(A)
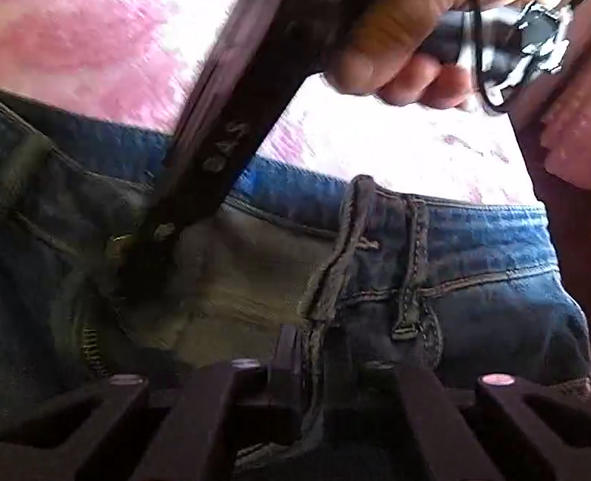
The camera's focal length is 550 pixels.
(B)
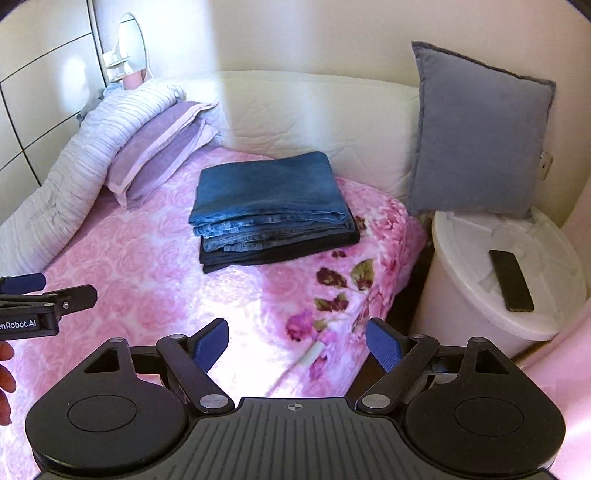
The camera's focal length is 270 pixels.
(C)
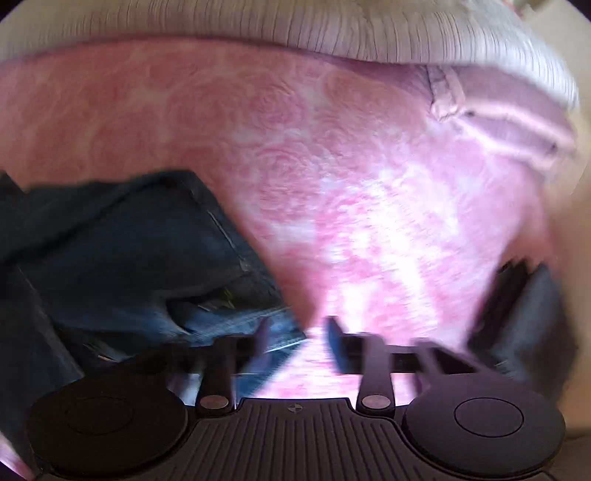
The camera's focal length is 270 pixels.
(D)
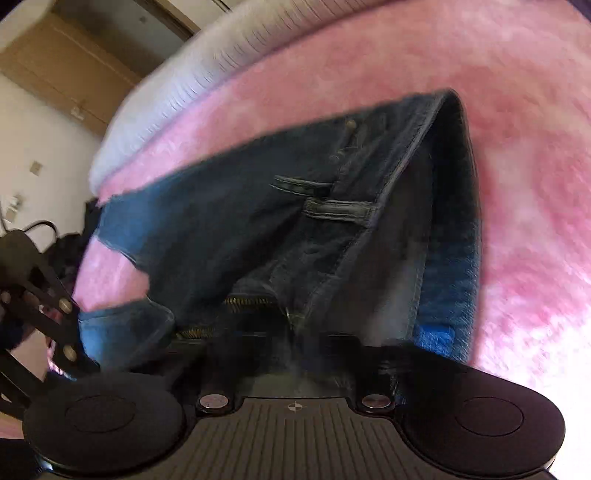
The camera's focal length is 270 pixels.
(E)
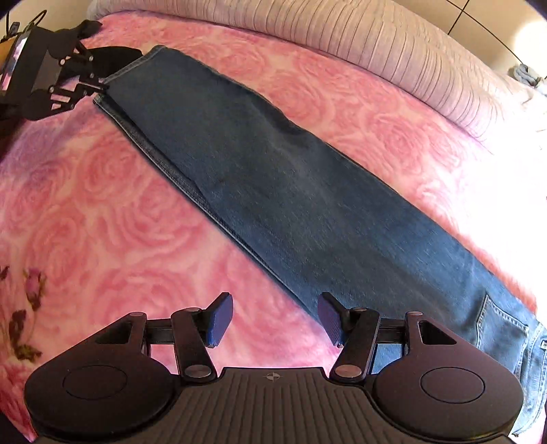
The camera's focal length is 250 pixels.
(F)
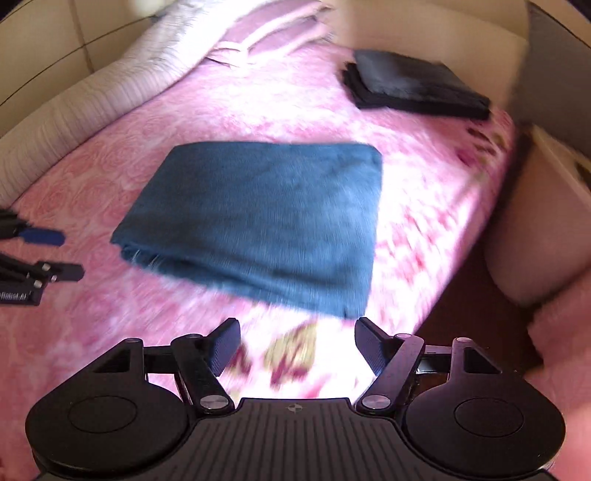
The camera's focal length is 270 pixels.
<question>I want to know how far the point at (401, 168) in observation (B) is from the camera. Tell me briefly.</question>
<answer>The camera is separated from the point at (401, 168) in observation (B) by 61cm.</answer>
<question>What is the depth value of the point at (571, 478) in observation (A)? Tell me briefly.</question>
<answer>Along the camera's viewing axis, the point at (571, 478) in observation (A) is 6cm out.</answer>
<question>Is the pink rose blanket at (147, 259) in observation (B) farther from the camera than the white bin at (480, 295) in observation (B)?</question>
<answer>Yes.</answer>
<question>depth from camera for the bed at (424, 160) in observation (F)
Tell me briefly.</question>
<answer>Seen from the camera, the bed at (424, 160) in observation (F) lies at a depth of 47cm.</answer>
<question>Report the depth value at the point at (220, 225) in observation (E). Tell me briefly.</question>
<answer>Measured from the camera, the point at (220, 225) in observation (E) is 25cm away.</answer>
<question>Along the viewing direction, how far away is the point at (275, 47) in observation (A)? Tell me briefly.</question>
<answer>The range from the camera to the point at (275, 47) in observation (A) is 17cm.</answer>
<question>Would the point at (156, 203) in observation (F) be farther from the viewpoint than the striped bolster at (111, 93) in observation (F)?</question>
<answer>No.</answer>
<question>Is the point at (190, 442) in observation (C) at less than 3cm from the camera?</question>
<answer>No.</answer>
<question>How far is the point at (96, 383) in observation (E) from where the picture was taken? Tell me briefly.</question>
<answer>The point at (96, 383) in observation (E) appears at a camera distance of 4cm.</answer>
